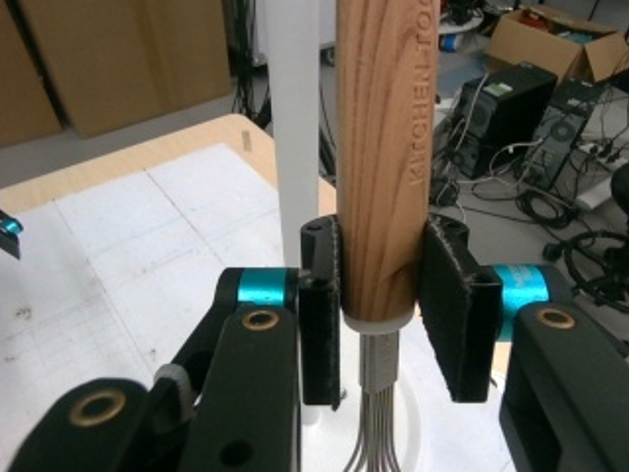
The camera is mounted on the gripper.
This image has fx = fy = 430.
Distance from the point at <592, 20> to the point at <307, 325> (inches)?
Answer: It's about 125in.
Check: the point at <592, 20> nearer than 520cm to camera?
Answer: yes
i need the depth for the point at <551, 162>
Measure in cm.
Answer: 159cm, roughly.
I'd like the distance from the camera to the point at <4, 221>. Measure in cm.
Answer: It's 40cm away.
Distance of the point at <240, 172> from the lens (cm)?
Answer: The point at <240, 172> sits about 65cm away.
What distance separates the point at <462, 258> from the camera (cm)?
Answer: Its depth is about 8cm.
